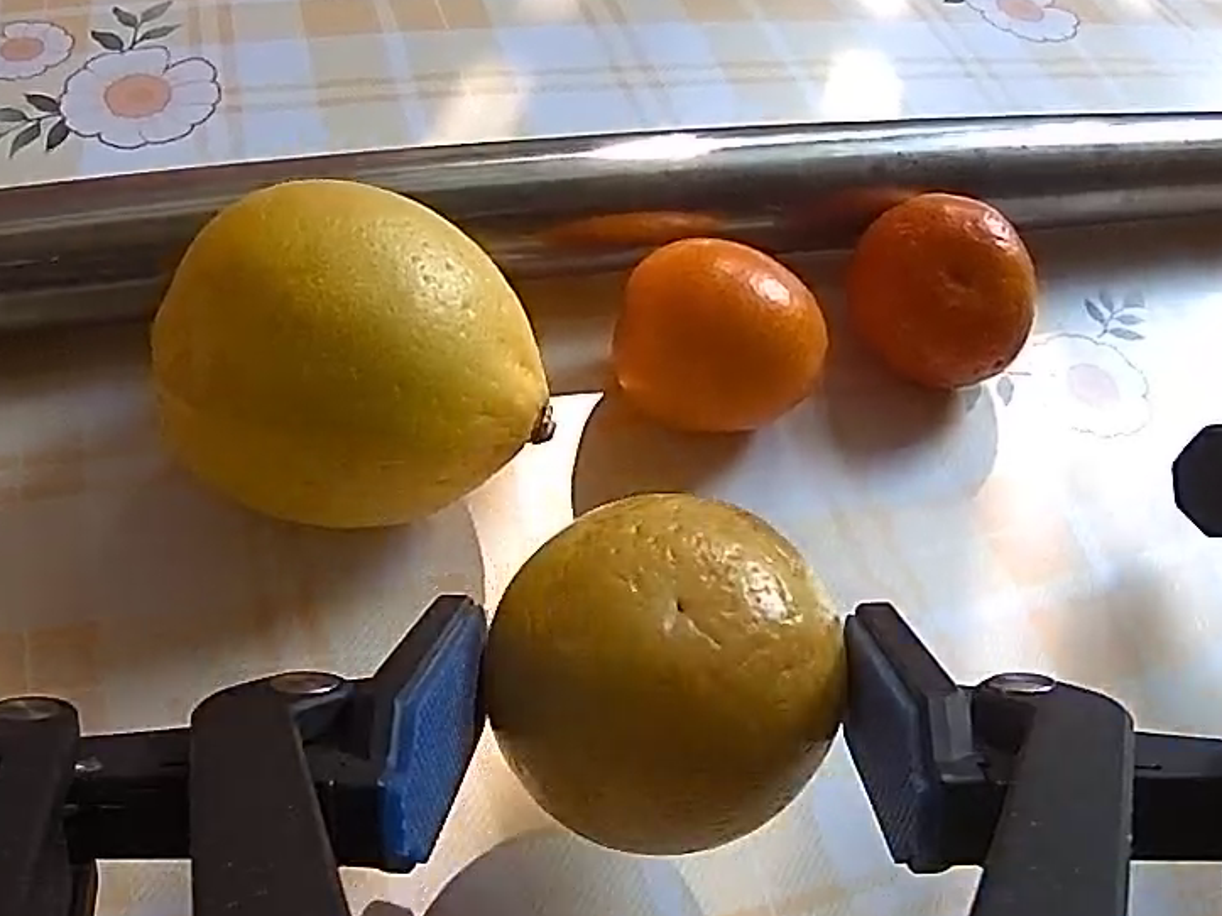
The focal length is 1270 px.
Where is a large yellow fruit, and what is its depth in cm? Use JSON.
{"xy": [347, 362], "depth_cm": 17.8}
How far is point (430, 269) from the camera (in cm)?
18.7
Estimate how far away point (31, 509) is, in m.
0.198
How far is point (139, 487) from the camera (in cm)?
20.6
